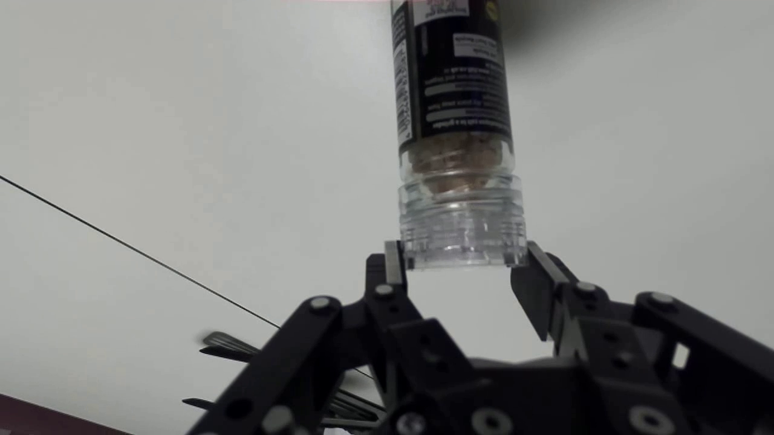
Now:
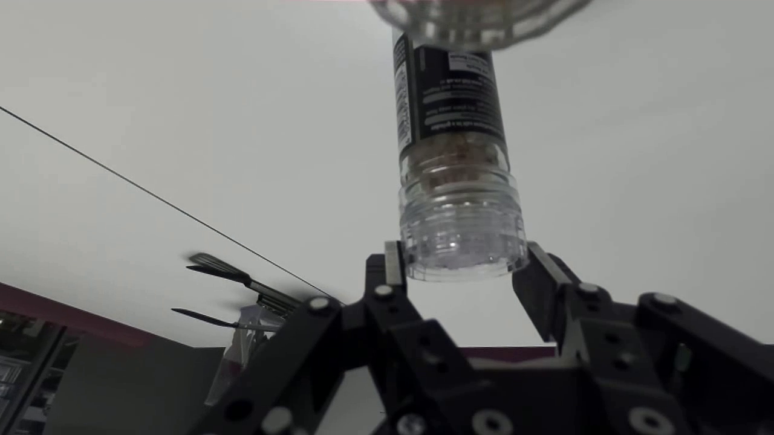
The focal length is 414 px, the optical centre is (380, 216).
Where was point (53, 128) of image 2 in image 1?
[54, 194]
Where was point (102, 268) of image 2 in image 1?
[114, 366]
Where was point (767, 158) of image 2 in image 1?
out of view
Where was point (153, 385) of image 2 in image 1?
out of view
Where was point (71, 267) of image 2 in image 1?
[83, 368]
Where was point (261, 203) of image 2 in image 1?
[274, 258]
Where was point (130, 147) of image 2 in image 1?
[132, 204]
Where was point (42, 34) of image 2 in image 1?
[36, 79]
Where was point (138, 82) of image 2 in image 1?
[133, 121]
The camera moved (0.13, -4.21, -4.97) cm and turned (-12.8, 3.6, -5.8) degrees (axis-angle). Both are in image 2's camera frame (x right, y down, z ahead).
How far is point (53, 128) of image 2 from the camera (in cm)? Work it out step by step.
In image 1: (54, 194)
Lens distortion: small
With the camera's turn undone = (54, 194) rotated by (12.8, -3.6, 5.8) degrees = (1, 56)
Parallax in y = 56 - 128 = -72 px
Pixels from centre = 56 - 216 = -160 px
Depth = (focal length * move down - pixels from centre * move ahead) / parallax = (414 * (-4.21) - (-160) * (-4.97)) / (-72) = (-1742.94 - 795.2) / (-72) = -2538.14 / (-72) = 35.3 cm
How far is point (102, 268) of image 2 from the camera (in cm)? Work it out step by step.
In image 1: (114, 366)
Lens distortion: small
With the camera's turn undone = (114, 366) rotated by (12.8, -3.6, 5.8) degrees = (80, 244)
Parallax in y = 244 - 268 = -24 px
Pixels from centre = 244 - 216 = 28 px
Depth = (focal length * move down - pixels from centre * move ahead) / parallax = (414 * (-4.21) - 28 * (-4.97)) / (-24) = (-1742.94 - (-139.16)) / (-24) = -1603.78 / (-24) = 66.8 cm
